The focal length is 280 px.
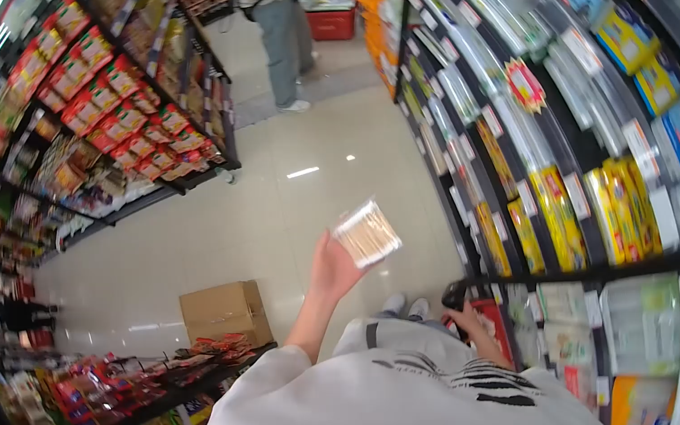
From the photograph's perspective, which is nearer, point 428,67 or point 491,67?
point 491,67

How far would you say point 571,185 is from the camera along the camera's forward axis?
1.450 feet

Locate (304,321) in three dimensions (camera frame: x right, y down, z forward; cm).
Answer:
(-6.4, 18.4, 44.0)

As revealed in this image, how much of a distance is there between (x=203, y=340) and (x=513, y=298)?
1408mm

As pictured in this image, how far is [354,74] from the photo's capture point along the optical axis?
71.10 inches

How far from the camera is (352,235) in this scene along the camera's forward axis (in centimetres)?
40.7

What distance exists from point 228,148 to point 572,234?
1850mm

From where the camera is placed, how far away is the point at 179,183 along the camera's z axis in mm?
1593

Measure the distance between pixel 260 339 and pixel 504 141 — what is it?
1373mm

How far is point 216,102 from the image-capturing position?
63.70 inches

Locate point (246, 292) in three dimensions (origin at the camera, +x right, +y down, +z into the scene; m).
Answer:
(-0.509, 0.428, 1.387)

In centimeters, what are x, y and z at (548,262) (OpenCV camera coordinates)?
(57.8, 15.1, 60.3)

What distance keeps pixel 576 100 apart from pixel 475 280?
3.431 feet

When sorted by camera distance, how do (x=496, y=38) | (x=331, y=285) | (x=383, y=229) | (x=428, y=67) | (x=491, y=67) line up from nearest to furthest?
(x=383, y=229), (x=331, y=285), (x=496, y=38), (x=491, y=67), (x=428, y=67)

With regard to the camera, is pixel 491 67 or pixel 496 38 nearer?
pixel 496 38

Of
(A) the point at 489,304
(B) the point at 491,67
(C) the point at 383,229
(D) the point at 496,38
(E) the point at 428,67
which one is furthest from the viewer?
(A) the point at 489,304

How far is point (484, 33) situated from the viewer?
552 mm

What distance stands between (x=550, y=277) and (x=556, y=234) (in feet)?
0.434

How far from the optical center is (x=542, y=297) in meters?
0.664

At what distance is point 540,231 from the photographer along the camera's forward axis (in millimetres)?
622

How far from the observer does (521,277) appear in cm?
78.9

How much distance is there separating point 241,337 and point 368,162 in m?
1.277

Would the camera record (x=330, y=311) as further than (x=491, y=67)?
No
